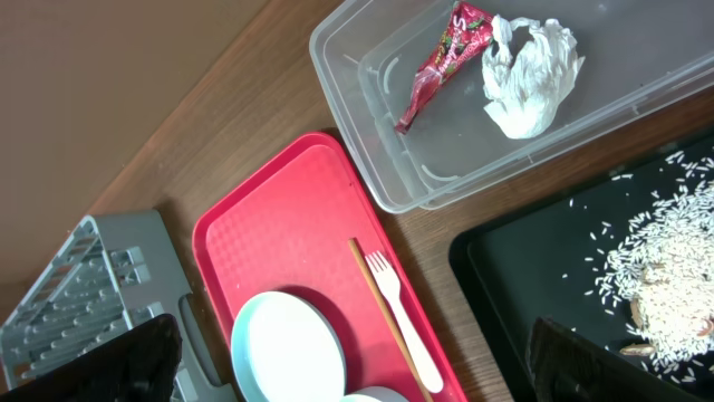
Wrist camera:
Does a band rising from the image's bottom edge touch the red wrapper at pixel (466, 35) before it touches the fork at pixel (380, 267)?
Answer: No
Going from the bottom of the image toward the top, which do you get to later: the fork at pixel (380, 267) or the red wrapper at pixel (466, 35)?
Answer: The red wrapper
Scanning the gripper left-to-right across the camera view, does it line up with the red wrapper at pixel (466, 35) before or after crossing where it is now?
Answer: After
